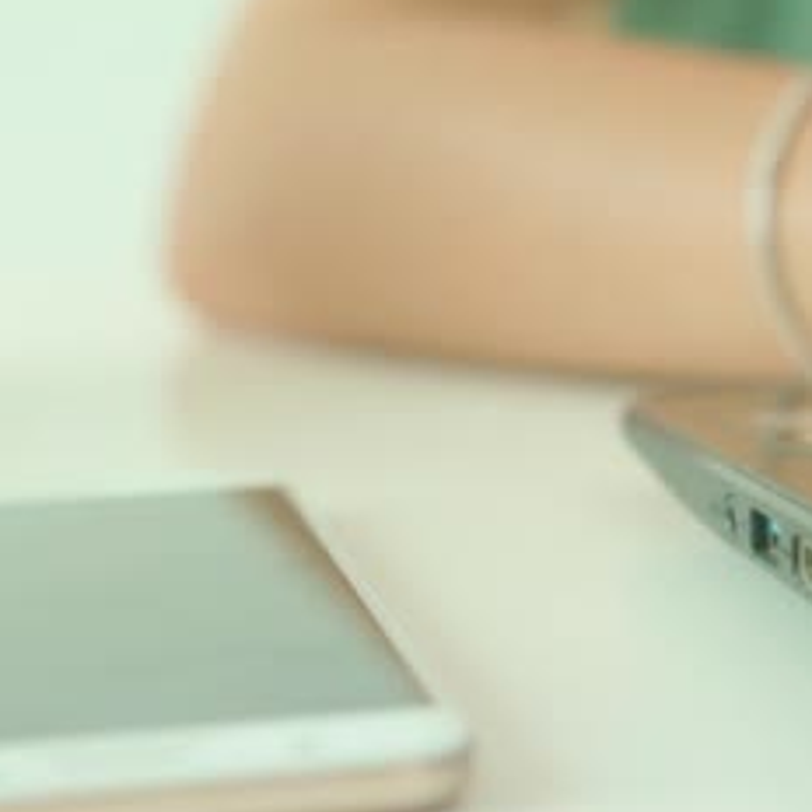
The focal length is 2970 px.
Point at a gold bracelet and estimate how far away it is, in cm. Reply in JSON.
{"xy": [768, 222], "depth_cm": 60.6}
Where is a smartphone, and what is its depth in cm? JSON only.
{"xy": [78, 680], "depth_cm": 37.8}
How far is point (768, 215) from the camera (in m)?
0.61
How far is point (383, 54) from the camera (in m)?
0.67
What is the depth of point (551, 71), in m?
0.65
